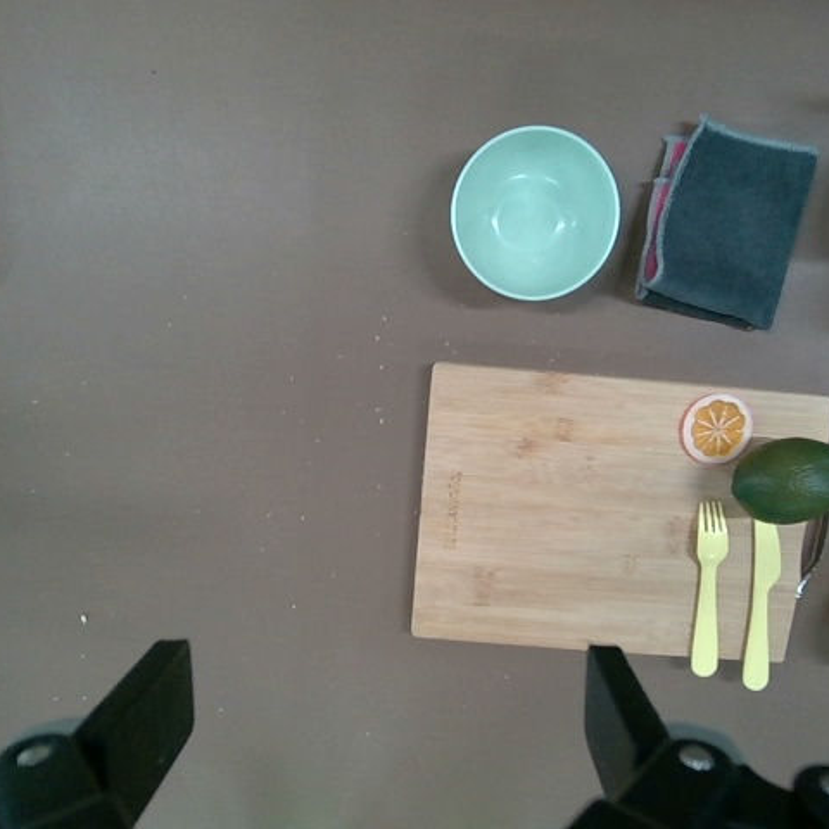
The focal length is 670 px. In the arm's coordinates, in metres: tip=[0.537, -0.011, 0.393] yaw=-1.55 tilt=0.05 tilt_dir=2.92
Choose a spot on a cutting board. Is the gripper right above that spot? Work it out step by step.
Cutting board: pixel (563, 491)
Spot straight below the gripper: (427, 413)
Error right in the image ~ 0.113 m
Error up in the image ~ -0.065 m
Image right, in the arm's axes = (cos(yaw), sin(yaw)) = (cos(-1.55), sin(-1.55)) = (0.021, -1.000)
Image up, in the arm's axes = (-sin(yaw), cos(yaw)) = (1.000, 0.021)
Move = error right * image right + error up * image up = 0.113 * (0.021, -1.000) + (-0.065) * (1.000, 0.021) = (-0.063, -0.114) m
Goal = tip + move = (0.537, -0.011) + (-0.063, -0.114) = (0.474, -0.125) m
Length of the move = sqrt((-0.063)**2 + (-0.114)**2) = 0.130 m
Lined up (within 0.02 m)? 0.130 >= 0.02, so no
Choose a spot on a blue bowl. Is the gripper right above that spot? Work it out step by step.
Blue bowl: pixel (536, 194)
Spot straight below the gripper: (427, 413)
Error right in the image ~ 0.087 m
Error up in the image ~ 0.169 m
Image right, in the arm's axes = (cos(yaw), sin(yaw)) = (cos(-1.55), sin(-1.55)) = (0.021, -1.000)
Image up, in the arm's axes = (-sin(yaw), cos(yaw)) = (1.000, 0.021)
Move = error right * image right + error up * image up = 0.087 * (0.021, -1.000) + 0.169 * (1.000, 0.021) = (0.171, -0.083) m
Goal = tip + move = (0.537, -0.011) + (0.171, -0.083) = (0.708, -0.094) m
Length of the move = sqrt(0.171**2 + (-0.083)**2) = 0.190 m
Lined up (within 0.02 m)? 0.190 >= 0.02, so no
